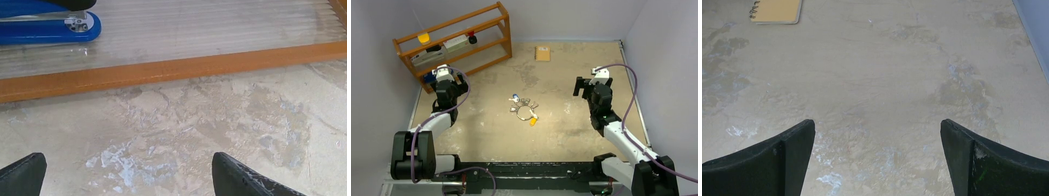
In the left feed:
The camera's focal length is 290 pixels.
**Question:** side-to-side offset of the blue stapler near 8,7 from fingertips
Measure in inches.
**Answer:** left: 4.2

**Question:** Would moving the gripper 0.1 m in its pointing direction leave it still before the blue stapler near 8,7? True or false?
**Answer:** true

